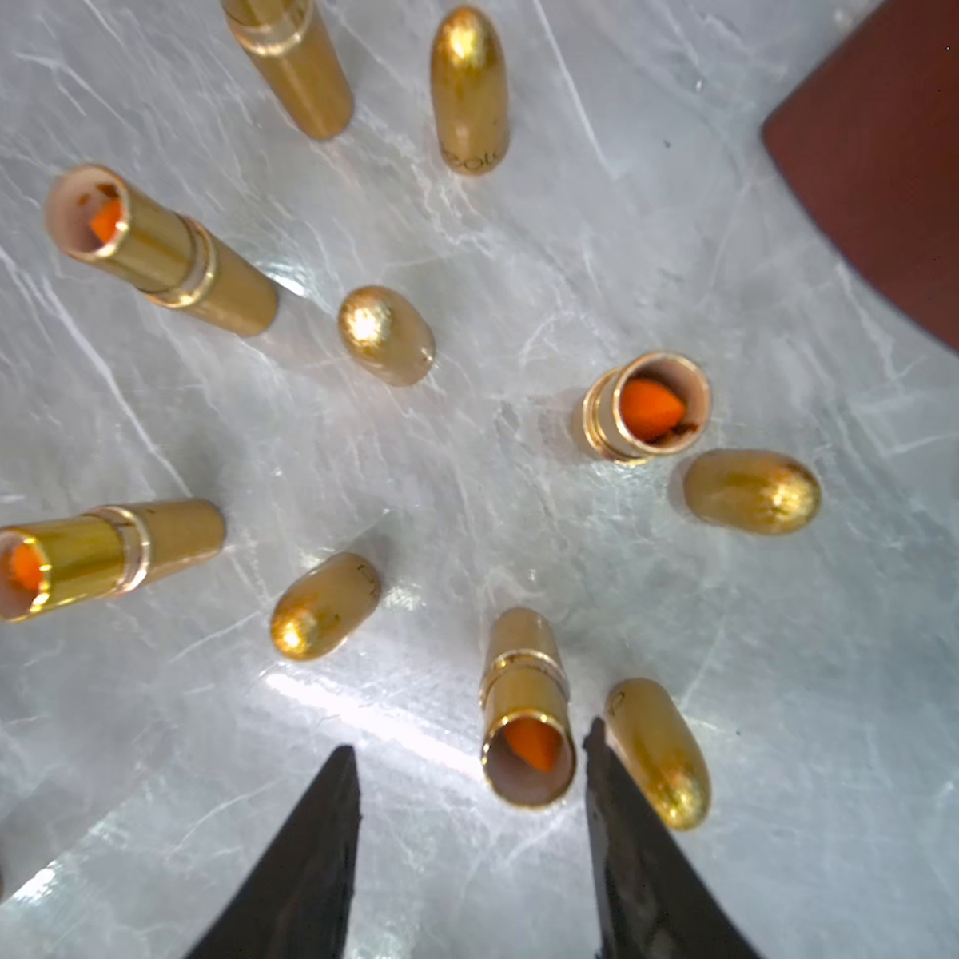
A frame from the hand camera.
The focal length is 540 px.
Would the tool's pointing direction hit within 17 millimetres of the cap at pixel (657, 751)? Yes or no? no
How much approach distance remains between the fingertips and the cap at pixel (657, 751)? The cap at pixel (657, 751): 0.018 metres.
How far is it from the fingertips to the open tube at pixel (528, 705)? Estimated at 0.015 metres.
